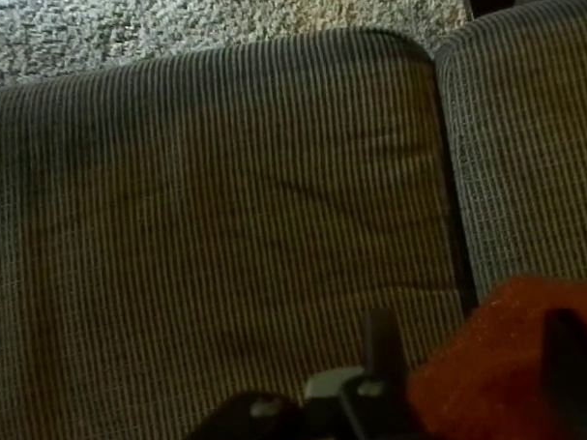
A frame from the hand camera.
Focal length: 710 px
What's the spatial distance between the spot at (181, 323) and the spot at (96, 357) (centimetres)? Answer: 6.6
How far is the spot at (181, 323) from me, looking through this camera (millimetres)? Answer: 517
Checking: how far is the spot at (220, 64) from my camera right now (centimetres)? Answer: 56.7
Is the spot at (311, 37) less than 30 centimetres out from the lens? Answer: no
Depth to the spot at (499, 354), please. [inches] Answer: 12.9
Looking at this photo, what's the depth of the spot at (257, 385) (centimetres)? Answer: 50.2
